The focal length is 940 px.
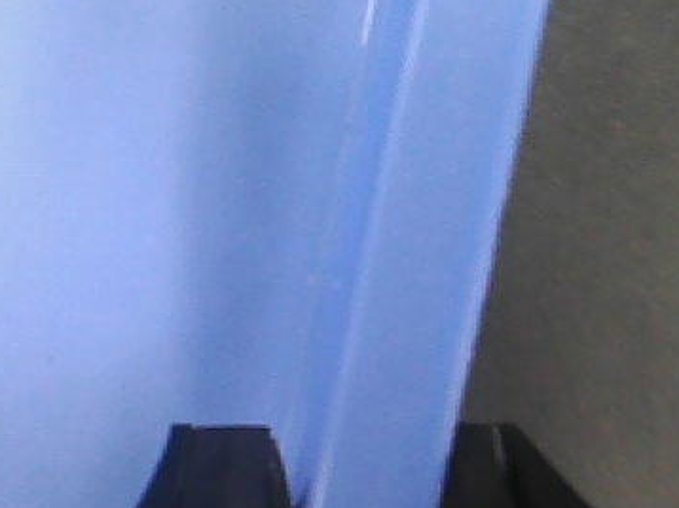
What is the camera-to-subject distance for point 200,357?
179mm

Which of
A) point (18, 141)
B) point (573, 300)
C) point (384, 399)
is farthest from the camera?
point (573, 300)

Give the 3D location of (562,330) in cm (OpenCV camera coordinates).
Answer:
(6.5, 2.3, 27.6)

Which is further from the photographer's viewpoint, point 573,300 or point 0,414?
point 573,300

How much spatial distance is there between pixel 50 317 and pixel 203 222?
34 millimetres

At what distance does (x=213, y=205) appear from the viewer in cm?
17.5

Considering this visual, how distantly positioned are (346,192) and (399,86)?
0.072m

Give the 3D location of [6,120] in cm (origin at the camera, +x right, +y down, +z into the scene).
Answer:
(-6.1, -2.4, 17.1)

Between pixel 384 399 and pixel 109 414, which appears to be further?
pixel 109 414

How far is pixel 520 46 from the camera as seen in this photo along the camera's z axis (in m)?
0.099

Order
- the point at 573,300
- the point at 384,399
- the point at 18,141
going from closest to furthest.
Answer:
the point at 384,399
the point at 18,141
the point at 573,300

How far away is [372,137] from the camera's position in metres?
0.162

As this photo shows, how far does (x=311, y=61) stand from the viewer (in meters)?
0.171

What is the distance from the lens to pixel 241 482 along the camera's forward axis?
9.9cm

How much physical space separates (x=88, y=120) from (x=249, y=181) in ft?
0.103

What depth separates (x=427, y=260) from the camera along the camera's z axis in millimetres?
102

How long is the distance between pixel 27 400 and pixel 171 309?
0.033 meters

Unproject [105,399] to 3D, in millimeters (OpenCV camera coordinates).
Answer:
(-45, 28, 180)

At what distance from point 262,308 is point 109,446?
4.0 cm

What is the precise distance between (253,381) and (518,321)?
0.118m

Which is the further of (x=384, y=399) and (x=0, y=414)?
(x=0, y=414)

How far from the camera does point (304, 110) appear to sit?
0.173 metres

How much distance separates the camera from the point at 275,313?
17.6 cm
